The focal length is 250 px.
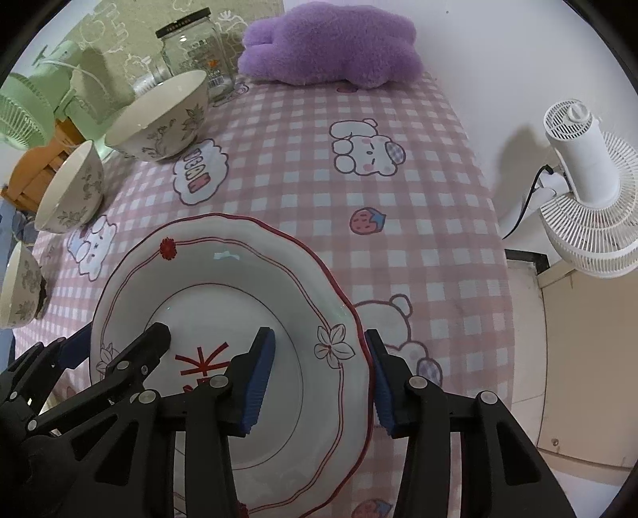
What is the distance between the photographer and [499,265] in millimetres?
146

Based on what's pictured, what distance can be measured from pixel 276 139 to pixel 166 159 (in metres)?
0.13

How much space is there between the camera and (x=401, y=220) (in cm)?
16.5

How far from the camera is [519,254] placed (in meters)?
0.83

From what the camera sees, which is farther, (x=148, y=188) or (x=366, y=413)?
(x=148, y=188)

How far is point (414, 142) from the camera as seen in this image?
0.19 m

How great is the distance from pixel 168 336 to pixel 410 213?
0.19 m

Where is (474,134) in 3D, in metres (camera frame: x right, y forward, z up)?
(0.315, 0.358, 0.278)

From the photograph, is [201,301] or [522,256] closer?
[201,301]

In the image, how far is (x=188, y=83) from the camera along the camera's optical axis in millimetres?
181

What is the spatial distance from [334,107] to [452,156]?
0.13 metres

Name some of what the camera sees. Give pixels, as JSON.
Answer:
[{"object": "glass jar", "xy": [195, 51]}, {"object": "purple plush", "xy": [330, 44]}, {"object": "white fan", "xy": [586, 187]}]

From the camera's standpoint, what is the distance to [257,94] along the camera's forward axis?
0.789ft

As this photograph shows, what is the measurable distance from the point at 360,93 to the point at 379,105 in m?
0.03

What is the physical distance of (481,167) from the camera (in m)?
0.44

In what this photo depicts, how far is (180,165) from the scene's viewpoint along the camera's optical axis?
8.33 inches

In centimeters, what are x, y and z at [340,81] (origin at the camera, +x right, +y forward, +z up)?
(2.9, 23.8, 24.0)

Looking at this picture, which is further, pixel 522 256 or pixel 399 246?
pixel 522 256
